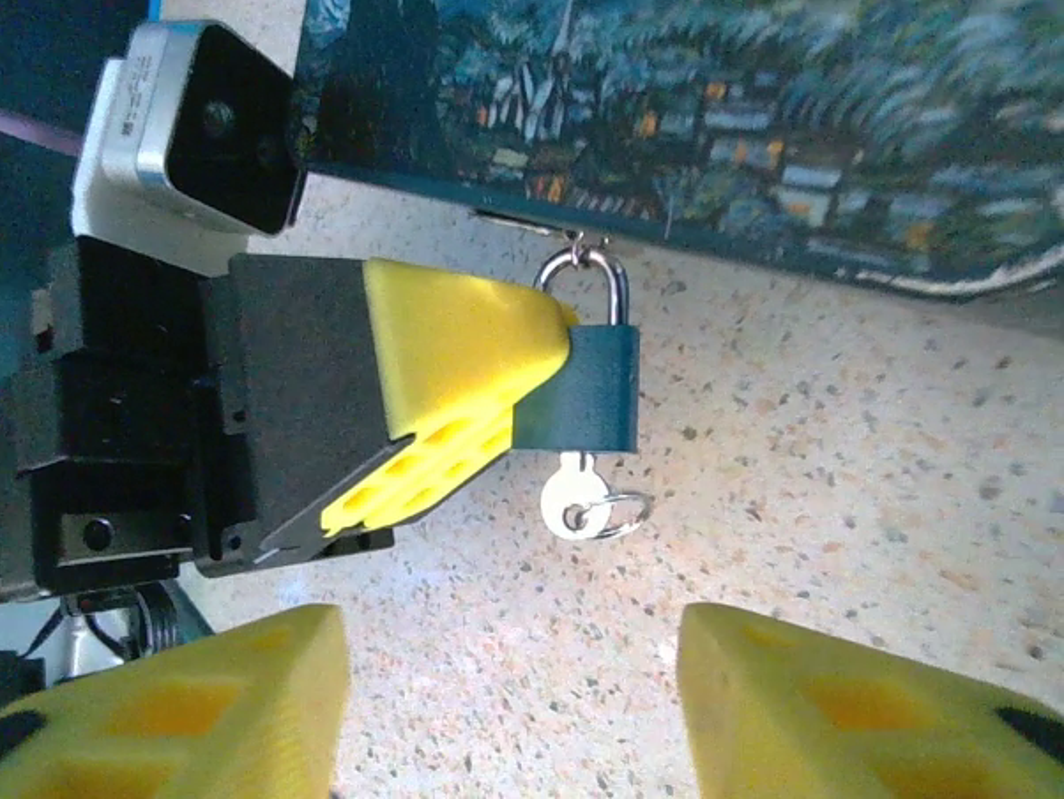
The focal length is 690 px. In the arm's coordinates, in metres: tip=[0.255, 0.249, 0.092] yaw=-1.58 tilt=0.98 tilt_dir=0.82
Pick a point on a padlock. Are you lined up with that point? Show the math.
Padlock: pixel (591, 395)
Spot straight below the gripper: (796, 575)
Error right in the picture: about -0.014 m
Error up in the picture: about 0.037 m
Picture right, in the arm's axes = (cos(yaw), sin(yaw)) = (cos(-1.58), sin(-1.58)) = (-0.009, -1.000)
Picture up, in the arm's axes = (-sin(yaw), cos(yaw)) = (1.000, -0.009)
Move = error right * picture right + error up * picture up = -0.014 * (-0.009, -1.000) + 0.037 * (1.000, -0.009) = (0.037, 0.014) m
Goal = tip + move = (0.255, 0.249) + (0.037, 0.014) = (0.292, 0.263) m
Length of the move = sqrt(0.037^2 + 0.014^2) = 0.040 m
Lined up (within 0.02 m)? 0.040 >= 0.02, so no
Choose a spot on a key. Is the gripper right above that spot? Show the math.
Key: pixel (570, 497)
Spot straight below the gripper: (796, 575)
Error right in the picture: about -0.024 m
Error up in the picture: about 0.017 m
Picture right, in the arm's axes = (cos(yaw), sin(yaw)) = (cos(-1.58), sin(-1.58)) = (-0.009, -1.000)
Picture up, in the arm's axes = (-sin(yaw), cos(yaw)) = (1.000, -0.009)
Move = error right * picture right + error up * picture up = -0.024 * (-0.009, -1.000) + 0.017 * (1.000, -0.009) = (0.017, 0.024) m
Goal = tip + move = (0.255, 0.249) + (0.017, 0.024) = (0.272, 0.273) m
Length of the move = sqrt(0.017^2 + 0.024^2) = 0.029 m
Lined up (within 0.02 m)? 0.029 >= 0.02, so no
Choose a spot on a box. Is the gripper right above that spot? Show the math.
Box: pixel (729, 94)
Spot straight below the gripper: (796, 575)
Error right in the picture: about 0.032 m (measured in the arm's xy plane; from this camera angle, the point appears left of the landing spot)
Error up in the picture: about 0.066 m
Picture right, in the arm's axes = (cos(yaw), sin(yaw)) = (cos(-1.58), sin(-1.58)) = (-0.009, -1.000)
Picture up, in the arm's axes = (-sin(yaw), cos(yaw)) = (1.000, -0.009)
Move = error right * picture right + error up * picture up = 0.032 * (-0.009, -1.000) + 0.066 * (1.000, -0.009) = (0.066, -0.033) m
Goal = tip + move = (0.255, 0.249) + (0.066, -0.033) = (0.321, 0.216) m
Length of the move = sqrt(0.066^2 + (-0.033)^2) = 0.074 m
Lined up (within 0.02 m)? 0.074 >= 0.02, so no
